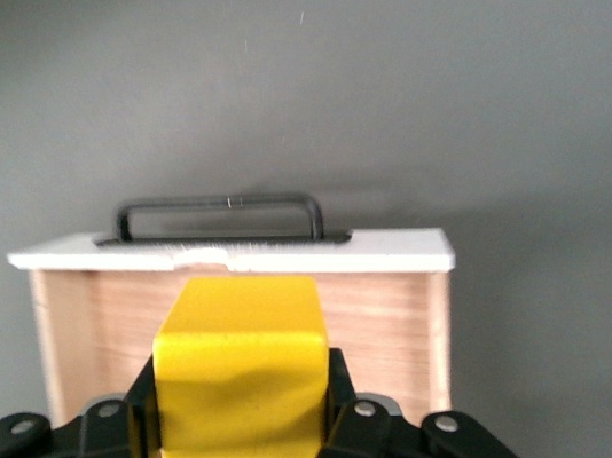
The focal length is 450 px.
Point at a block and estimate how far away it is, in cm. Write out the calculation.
Location: (241, 377)
Opposite edges: (155, 380), (328, 380)
Size in pixels = 328 - 155 = 173 px
True size ≈ 4.9 cm
Distance = focal length * true size / size in pixels = 450 * 4.9 / 173 = 12.7 cm
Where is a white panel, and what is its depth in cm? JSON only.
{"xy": [232, 251], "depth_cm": 33.7}
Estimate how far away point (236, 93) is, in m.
0.441
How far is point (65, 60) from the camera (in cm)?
47.6
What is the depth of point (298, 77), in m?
0.423
